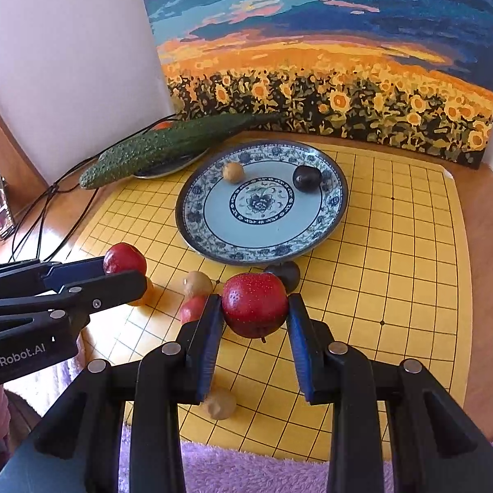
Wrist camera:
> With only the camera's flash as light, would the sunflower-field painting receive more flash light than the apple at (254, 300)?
No
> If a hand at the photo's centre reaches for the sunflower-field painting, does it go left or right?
Right
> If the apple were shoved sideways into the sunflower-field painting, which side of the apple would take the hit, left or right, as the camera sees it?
Right
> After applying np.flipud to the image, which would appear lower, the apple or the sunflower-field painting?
The sunflower-field painting
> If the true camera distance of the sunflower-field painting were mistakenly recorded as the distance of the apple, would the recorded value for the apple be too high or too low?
Too high
